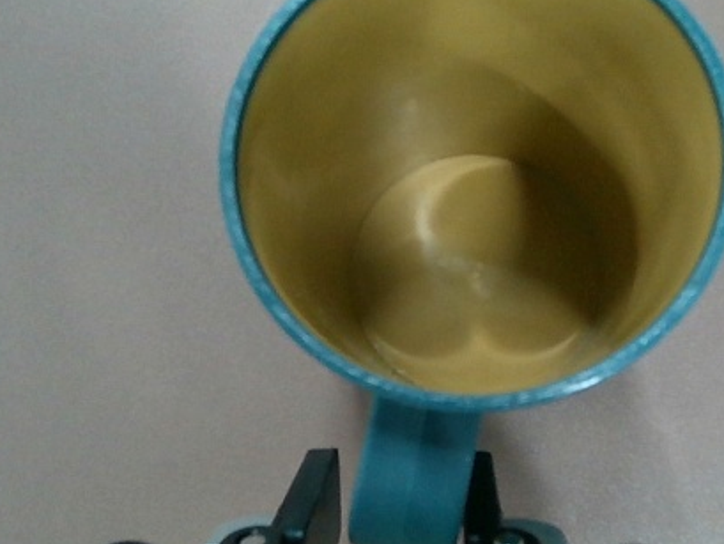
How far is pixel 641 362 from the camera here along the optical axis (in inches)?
7.29

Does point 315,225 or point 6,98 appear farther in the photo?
point 6,98

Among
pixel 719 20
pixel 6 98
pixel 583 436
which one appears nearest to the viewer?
pixel 583 436

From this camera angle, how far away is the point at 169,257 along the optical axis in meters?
0.214

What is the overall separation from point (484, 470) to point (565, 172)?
0.267ft

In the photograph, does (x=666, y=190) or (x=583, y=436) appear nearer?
(x=666, y=190)

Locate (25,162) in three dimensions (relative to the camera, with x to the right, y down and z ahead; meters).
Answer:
(-0.106, -0.035, 0.229)

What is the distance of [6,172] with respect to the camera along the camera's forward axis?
230 mm

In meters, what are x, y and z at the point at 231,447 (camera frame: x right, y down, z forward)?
(-0.036, 0.049, 0.198)

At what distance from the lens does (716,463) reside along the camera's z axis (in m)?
0.176

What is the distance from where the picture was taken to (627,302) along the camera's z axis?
0.493 ft

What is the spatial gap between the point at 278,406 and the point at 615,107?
0.121 meters

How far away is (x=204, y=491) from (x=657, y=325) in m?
0.141

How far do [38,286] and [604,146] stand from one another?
17.0 centimetres

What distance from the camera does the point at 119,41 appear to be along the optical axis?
236 mm

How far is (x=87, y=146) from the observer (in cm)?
22.8

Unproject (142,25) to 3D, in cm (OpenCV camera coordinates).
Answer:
(-7.3, -8.2, 23.6)

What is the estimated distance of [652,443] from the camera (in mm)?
180

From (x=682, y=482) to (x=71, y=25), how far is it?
23.9 centimetres

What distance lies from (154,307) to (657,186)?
0.480ft

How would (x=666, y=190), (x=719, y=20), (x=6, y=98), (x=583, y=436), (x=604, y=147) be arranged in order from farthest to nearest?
(x=6, y=98) → (x=719, y=20) → (x=583, y=436) → (x=604, y=147) → (x=666, y=190)

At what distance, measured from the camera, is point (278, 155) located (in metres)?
0.125

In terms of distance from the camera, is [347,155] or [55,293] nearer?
[347,155]
